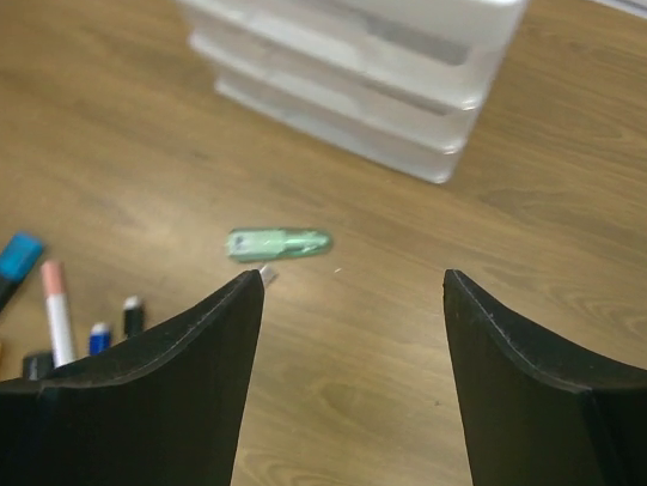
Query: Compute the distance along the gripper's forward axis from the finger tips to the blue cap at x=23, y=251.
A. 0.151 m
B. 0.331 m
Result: A. 0.151 m
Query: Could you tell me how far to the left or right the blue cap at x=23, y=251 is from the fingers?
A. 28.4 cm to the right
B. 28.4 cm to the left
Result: B. 28.4 cm to the left
